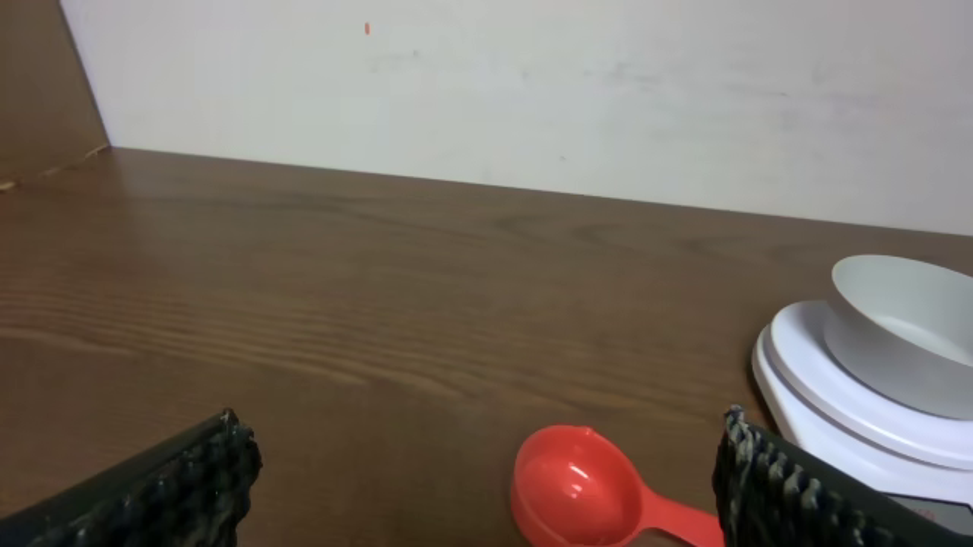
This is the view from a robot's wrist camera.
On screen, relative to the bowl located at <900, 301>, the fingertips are lower.
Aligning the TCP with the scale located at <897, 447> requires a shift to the right.
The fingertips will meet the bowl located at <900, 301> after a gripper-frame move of 27 centimeters right, 9 centimeters down and 21 centimeters forward.
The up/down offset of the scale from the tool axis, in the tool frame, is 13 centimeters down.
